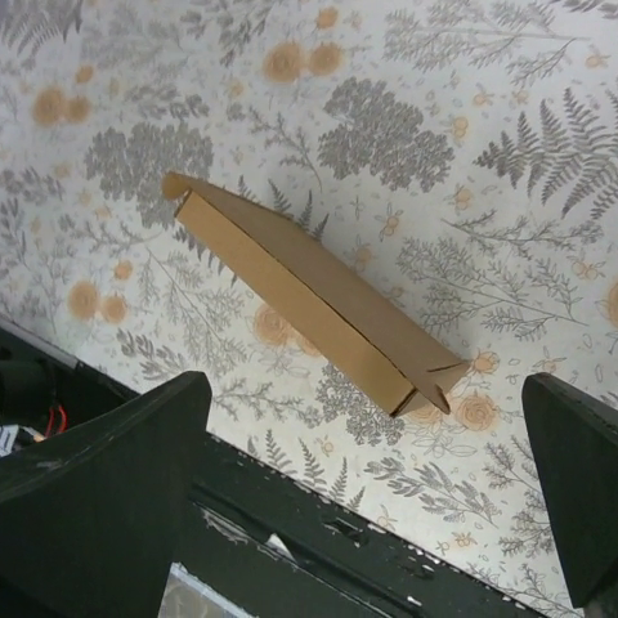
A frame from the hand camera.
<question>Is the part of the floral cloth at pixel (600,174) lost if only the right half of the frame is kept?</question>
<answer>no</answer>
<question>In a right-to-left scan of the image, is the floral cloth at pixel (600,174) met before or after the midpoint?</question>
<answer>before</answer>
